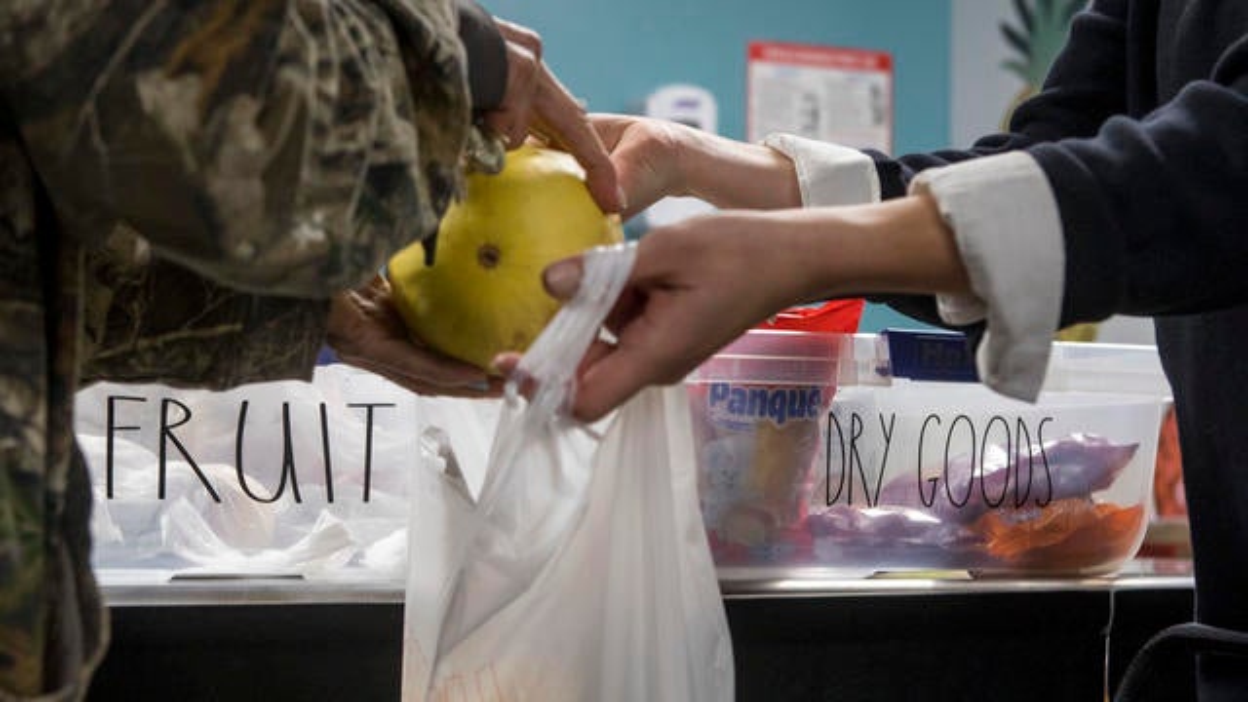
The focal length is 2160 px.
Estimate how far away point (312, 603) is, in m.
1.559
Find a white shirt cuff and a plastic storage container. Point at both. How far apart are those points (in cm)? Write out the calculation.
White shirt cuff: at (1005, 264), depth ≈ 126.9 cm
Plastic storage container: at (927, 461), depth ≈ 173.4 cm
Difference across the image ≈ 14.1 cm
Depth difference = 173.4 - 126.9 = 46.5 cm
Distance = √(difference across the image² + depth difference²) = √(14.1² + 46.5²) = 48.6 cm
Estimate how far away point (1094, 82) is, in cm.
178.4
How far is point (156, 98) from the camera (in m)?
1.082
